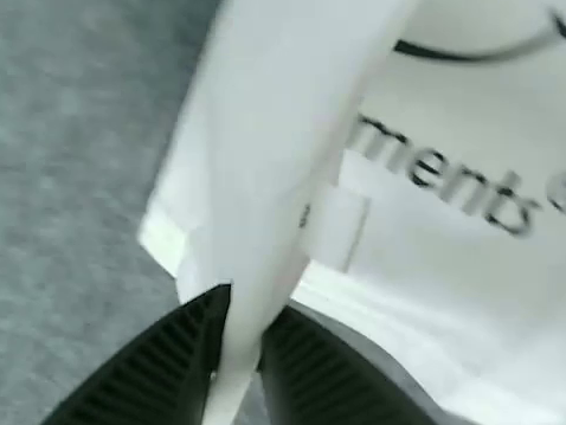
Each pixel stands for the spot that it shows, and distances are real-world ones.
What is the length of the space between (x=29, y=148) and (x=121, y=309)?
74 mm

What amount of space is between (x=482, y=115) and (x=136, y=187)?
0.125 metres

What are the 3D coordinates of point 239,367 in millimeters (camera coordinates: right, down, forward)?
(-10, 37, 127)

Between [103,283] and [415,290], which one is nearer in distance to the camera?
[415,290]

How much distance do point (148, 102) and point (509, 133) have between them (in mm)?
125

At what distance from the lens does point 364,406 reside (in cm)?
9.2

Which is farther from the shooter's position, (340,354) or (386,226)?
(386,226)

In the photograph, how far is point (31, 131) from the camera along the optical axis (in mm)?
206

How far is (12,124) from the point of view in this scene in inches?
8.16

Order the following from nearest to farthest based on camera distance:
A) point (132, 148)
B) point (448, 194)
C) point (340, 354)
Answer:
point (340, 354) → point (448, 194) → point (132, 148)

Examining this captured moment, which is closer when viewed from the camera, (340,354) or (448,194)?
(340,354)

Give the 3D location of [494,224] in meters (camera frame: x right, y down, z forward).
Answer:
(0.071, 0.004, 0.182)

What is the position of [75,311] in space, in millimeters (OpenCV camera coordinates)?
(-87, 42, 223)

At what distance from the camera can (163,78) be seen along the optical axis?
0.191 meters

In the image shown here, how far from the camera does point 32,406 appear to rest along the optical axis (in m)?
0.242

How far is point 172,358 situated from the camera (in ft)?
0.340

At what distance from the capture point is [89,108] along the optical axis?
0.654 ft

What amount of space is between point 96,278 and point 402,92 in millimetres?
140

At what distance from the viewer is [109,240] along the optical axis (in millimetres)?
212

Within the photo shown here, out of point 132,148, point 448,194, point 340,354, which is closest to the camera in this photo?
point 340,354

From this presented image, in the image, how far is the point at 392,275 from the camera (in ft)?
0.628

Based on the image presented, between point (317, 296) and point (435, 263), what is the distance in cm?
4.4

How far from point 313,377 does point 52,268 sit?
156mm
